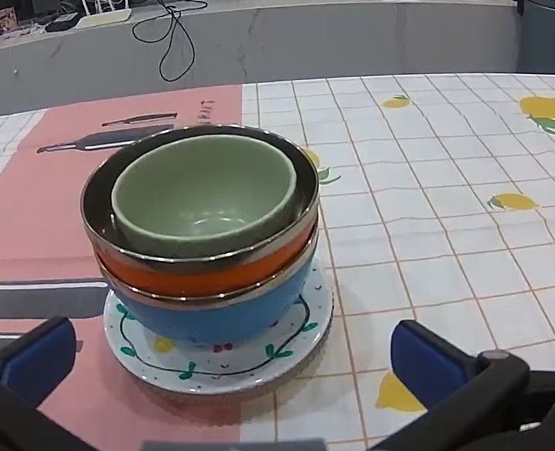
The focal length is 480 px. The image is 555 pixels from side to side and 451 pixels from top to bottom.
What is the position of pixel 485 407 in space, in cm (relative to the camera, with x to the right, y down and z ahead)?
(3.5, 3.0, 7.2)

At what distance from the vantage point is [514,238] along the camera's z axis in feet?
1.221

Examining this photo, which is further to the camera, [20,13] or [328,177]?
[20,13]

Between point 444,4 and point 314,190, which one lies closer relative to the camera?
point 314,190

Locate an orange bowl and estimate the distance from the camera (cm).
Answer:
(204, 282), 21.6 cm

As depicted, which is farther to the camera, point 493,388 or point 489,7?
point 489,7

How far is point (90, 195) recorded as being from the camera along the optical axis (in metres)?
0.247

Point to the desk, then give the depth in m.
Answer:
(473, 184), 0.438 m

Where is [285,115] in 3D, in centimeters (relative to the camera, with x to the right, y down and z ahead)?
(1.0, -12.9, 56.9)

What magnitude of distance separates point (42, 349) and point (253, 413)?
186 millimetres

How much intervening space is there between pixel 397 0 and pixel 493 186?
1265 mm

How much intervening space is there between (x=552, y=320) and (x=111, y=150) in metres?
0.467

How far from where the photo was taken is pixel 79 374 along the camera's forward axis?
0.292 meters

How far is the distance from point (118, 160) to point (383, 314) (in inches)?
7.76

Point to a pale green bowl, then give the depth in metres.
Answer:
(204,197), 0.280 metres

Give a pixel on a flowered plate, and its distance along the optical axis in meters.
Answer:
[224, 364], 0.272 meters

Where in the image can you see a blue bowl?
[217, 315]

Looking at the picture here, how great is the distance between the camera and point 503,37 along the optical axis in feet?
5.011

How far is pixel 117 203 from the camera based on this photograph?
239 millimetres

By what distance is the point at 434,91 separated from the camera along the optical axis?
2.003 ft

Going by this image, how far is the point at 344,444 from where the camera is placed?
0.816ft

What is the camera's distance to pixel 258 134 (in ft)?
0.940
